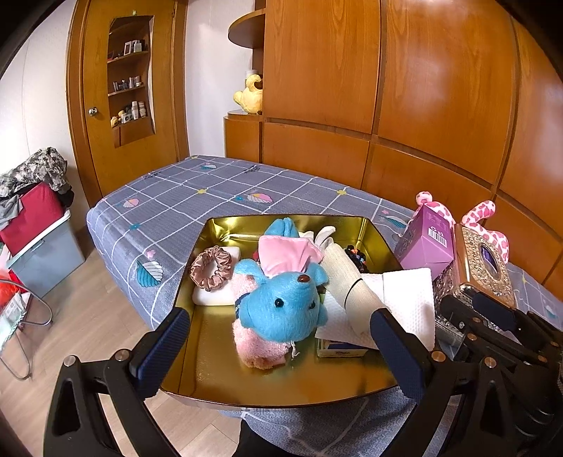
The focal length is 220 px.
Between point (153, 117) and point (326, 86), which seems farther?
point (153, 117)

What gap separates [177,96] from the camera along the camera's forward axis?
1.401m

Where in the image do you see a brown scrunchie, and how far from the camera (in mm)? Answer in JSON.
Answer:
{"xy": [211, 269], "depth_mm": 276}

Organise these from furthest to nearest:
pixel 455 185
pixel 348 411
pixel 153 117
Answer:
pixel 153 117
pixel 455 185
pixel 348 411

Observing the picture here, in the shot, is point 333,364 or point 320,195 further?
point 320,195

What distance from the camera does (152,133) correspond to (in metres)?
1.459

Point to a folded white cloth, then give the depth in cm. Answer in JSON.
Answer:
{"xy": [408, 299], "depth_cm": 20.4}

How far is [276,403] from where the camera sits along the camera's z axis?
6.83 inches

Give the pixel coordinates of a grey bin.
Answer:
(42, 246)

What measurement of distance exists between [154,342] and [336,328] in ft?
0.602

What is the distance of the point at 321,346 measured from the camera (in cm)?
20.1

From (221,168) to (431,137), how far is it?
26.04 inches

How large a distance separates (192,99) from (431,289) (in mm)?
2012

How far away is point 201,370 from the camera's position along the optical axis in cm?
19.6

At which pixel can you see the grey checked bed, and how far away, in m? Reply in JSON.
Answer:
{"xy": [197, 197], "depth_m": 0.521}

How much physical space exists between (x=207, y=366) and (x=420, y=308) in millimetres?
241

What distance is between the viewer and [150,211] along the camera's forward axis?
46.6cm

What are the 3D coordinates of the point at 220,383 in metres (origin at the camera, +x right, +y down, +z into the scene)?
(-0.062, 0.145, 0.187)

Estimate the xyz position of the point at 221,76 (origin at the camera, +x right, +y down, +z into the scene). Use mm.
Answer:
(-422, -1230, 1178)

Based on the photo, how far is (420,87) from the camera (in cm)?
34.6

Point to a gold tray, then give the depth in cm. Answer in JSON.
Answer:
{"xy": [215, 355], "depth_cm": 21.3}

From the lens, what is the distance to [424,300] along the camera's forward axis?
19.5 centimetres

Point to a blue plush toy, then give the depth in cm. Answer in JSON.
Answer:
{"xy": [282, 309], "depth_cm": 17.7}
